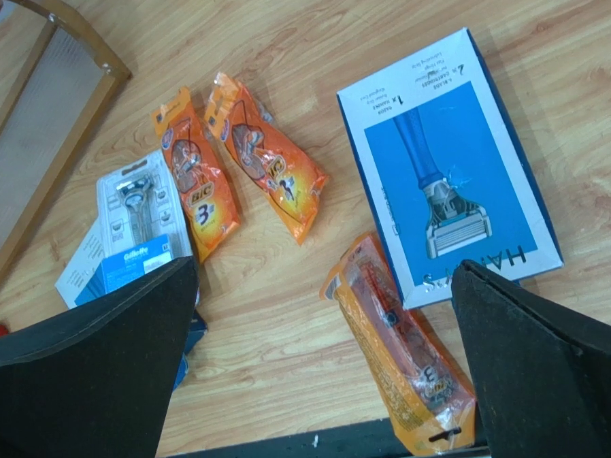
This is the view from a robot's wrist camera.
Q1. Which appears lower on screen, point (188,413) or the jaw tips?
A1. Point (188,413) is lower in the photo.

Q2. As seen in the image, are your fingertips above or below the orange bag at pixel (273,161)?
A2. In the image, the fingertips are below the orange bag at pixel (273,161).

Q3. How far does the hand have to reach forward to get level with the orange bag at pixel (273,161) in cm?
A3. To be level with the orange bag at pixel (273,161), the gripper must still advance 21.8cm.

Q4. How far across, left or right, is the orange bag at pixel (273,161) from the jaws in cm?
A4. The side-to-side move that centers the gripper on the orange bag at pixel (273,161) is 4.7cm left.

